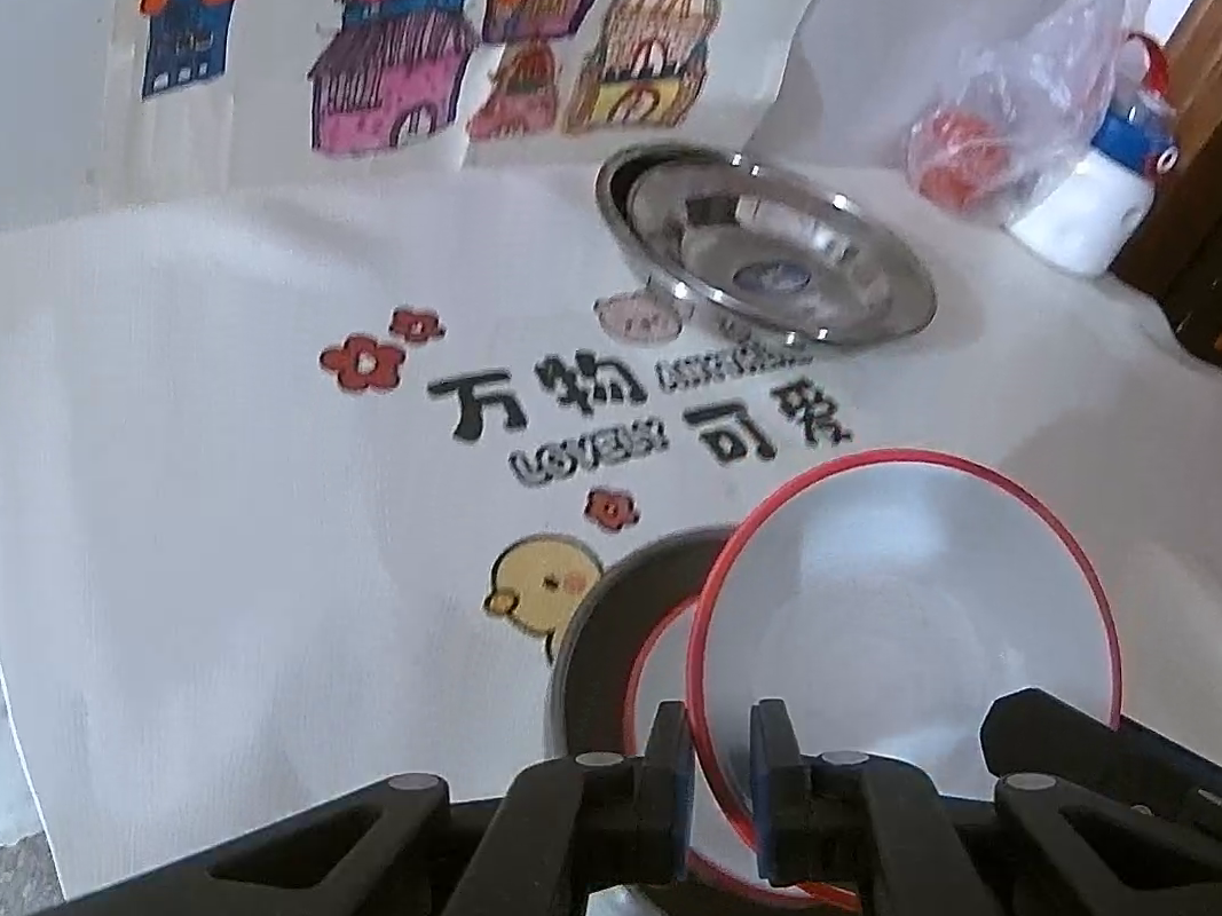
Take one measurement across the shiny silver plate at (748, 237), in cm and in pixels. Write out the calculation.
Actual size ≈ 17.2 cm
Opposite edges: (599, 178), (928, 323)
Size in pixels = √((928 − 599)² + (323 − 178)²) = 360 px
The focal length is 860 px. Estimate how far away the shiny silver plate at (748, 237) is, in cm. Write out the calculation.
Depth = focal length × actual size / size in pixels = 860 × 17.2 / 360 = 41.1 cm
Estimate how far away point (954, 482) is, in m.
0.17
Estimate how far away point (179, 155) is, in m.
0.29
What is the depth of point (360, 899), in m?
0.07
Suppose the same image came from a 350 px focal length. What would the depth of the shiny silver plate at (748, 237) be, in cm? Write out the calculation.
Depth = focal length × actual size / size in pixels = 350 × 17.2 / 360 = 16.7 cm
